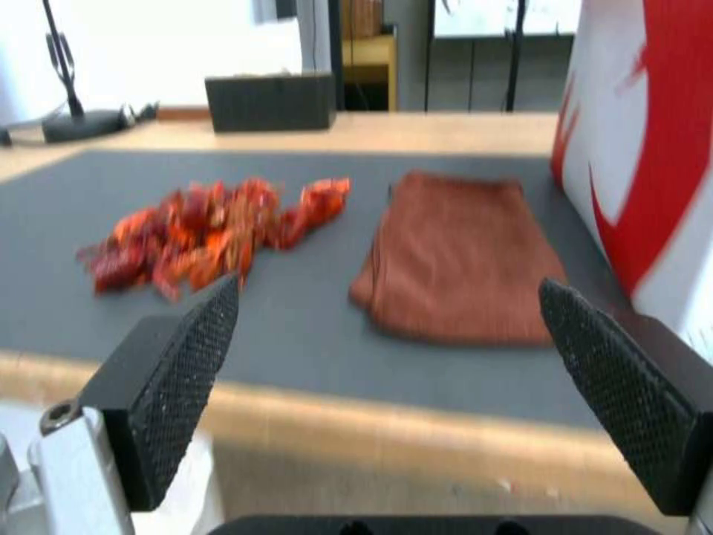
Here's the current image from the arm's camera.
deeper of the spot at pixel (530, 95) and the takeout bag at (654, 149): spot at pixel (530, 95)
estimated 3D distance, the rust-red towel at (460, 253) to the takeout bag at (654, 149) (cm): 12.5
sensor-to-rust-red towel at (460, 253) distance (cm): 27.9
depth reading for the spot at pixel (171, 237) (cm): 30.8
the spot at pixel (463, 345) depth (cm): 22.6
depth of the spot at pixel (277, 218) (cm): 33.3
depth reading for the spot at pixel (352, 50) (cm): 201.4
